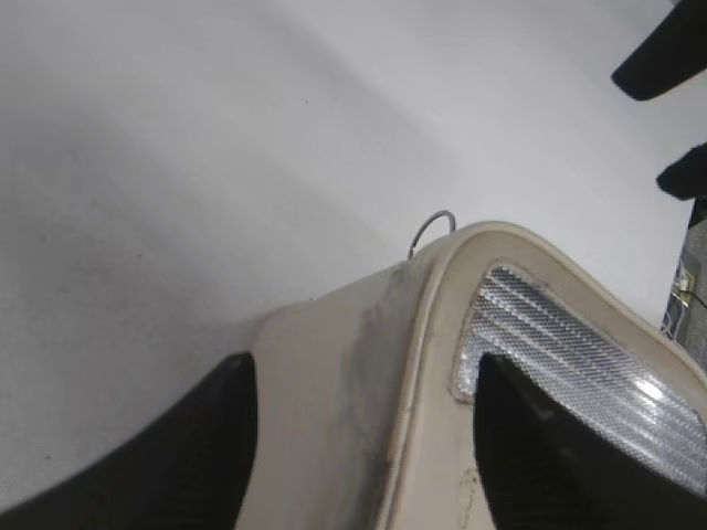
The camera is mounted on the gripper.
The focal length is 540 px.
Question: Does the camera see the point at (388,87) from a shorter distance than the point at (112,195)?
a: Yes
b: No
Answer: b

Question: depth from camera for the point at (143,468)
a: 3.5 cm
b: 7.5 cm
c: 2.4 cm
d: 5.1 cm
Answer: b

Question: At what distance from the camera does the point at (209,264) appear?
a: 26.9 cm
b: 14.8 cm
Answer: a

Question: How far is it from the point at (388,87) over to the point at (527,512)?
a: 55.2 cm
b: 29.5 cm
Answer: b

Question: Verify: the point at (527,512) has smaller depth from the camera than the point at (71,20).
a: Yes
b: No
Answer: a

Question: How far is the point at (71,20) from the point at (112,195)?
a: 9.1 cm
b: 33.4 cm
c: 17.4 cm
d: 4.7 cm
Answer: a

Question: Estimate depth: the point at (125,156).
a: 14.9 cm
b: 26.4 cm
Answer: b

